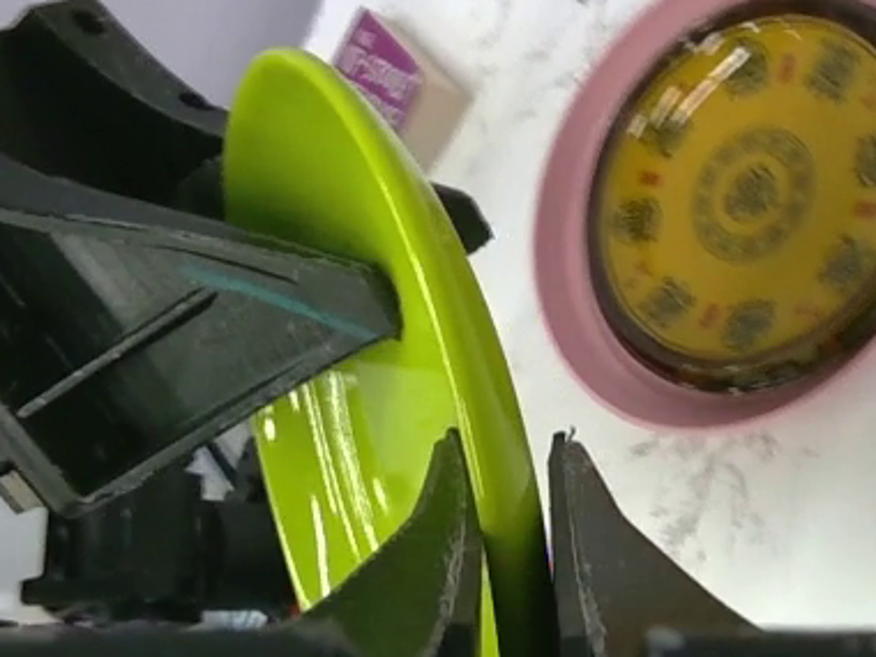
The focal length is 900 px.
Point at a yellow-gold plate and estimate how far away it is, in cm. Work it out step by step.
Pixel: (766, 176)
Endpoints: (679, 379), (846, 2)
Size in pixels = sqrt((846 - 679)^2 + (379 - 2)^2) = 412 px
Actual size: about 15.3 cm
Depth = focal length * actual size / size in pixels = 900 * 15.3 / 412 = 33.4 cm
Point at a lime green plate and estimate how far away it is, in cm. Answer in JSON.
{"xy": [321, 176], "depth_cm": 17.8}
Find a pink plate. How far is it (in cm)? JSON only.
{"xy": [632, 390], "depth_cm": 37.0}
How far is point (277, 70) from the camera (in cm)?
16.6
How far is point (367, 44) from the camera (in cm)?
57.2
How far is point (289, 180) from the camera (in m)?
0.187
